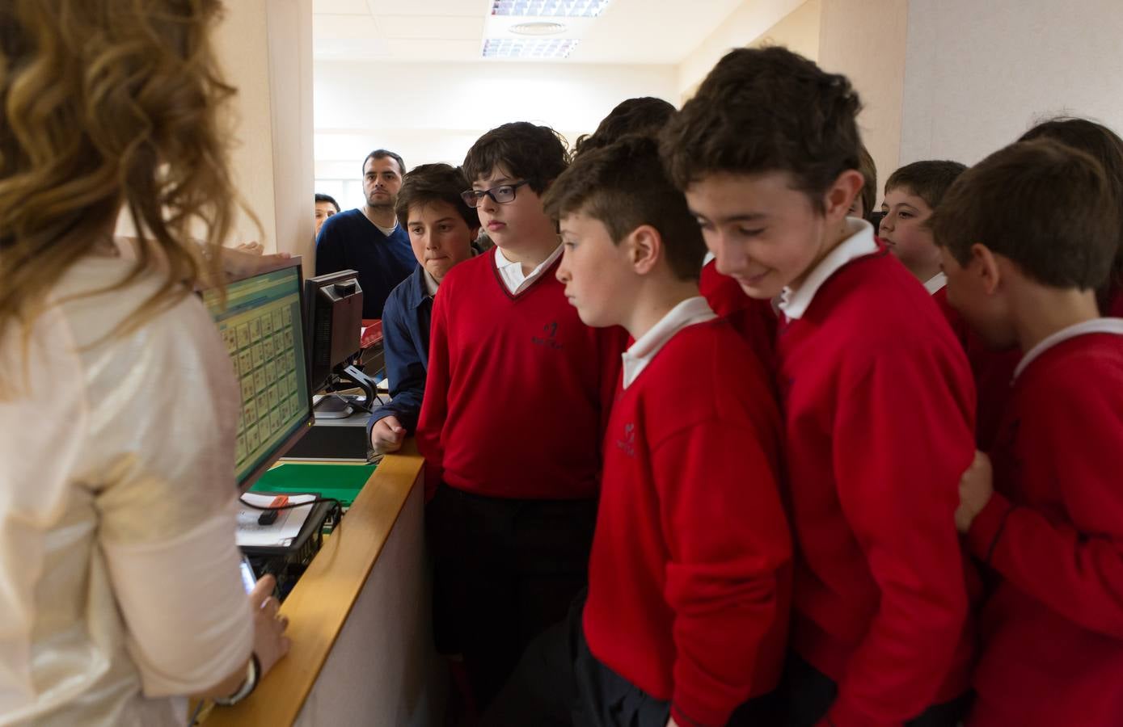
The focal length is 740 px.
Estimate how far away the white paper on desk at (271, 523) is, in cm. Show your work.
Endpoints: (236, 518), (308, 518)
Actual size ≈ 12.0 cm
Apparent size = 308 − 236 = 72 px
Depth = focal length × actual size / apparent size = 740 × 12.0 / 72 = 123.3 cm
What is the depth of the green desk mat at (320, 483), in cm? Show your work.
Endpoints: (253, 484), (363, 486)
Actual size ≈ 23.7 cm
Apparent size = √((363 − 253)² + (486 − 484)²) = 110 px
Depth = focal length × actual size / apparent size = 740 × 23.7 / 110 = 159.4 cm
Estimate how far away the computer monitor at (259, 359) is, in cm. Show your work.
Endpoints: (243, 271), (274, 463)
Actual size ≈ 30.5 cm
Apparent size = √((274 − 243)² + (463 − 271)²) = 194 px
Depth = focal length × actual size / apparent size = 740 × 30.5 / 194 = 116.3 cm
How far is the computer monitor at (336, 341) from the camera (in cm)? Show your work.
Endpoints: (330, 273), (351, 411)
Actual size ≈ 35.3 cm
Apparent size = √((351 − 330)² + (411 − 273)²) = 140 px
Depth = focal length × actual size / apparent size = 740 × 35.3 / 140 = 186.6 cm
